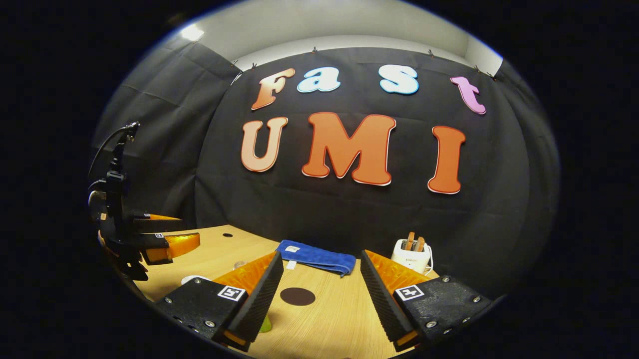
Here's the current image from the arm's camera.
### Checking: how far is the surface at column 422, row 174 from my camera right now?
50.3 centimetres.

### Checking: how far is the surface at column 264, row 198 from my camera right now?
71.5 centimetres.

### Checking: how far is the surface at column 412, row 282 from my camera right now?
7.6 centimetres.

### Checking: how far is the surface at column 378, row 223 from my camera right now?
55.0 centimetres.

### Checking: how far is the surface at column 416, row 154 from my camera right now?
50.8 centimetres.

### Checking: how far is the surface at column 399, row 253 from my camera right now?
37.5 centimetres.

